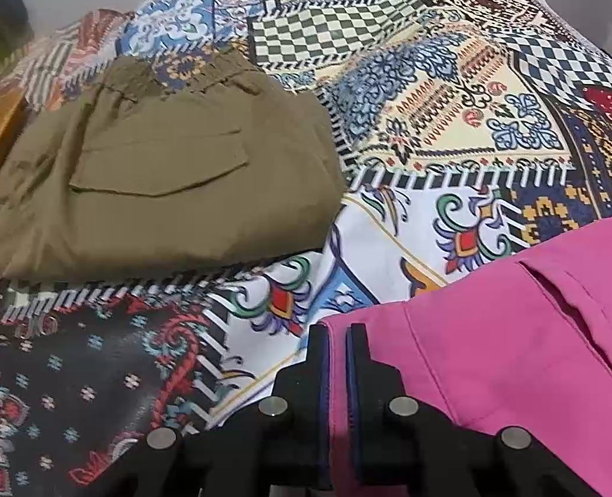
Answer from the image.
Seen from the camera, the spot at pixel (x=201, y=362) lies at a depth of 140 millimeters.
The estimated depth of the spot at pixel (x=533, y=91) from the camera is 204 millimeters.
Straight-line distance, the spot at pixel (x=533, y=91) to the spot at pixel (x=545, y=421): 224 millimeters.
The distance between the lens and the spot at pixel (x=62, y=217) is 176 millimeters.
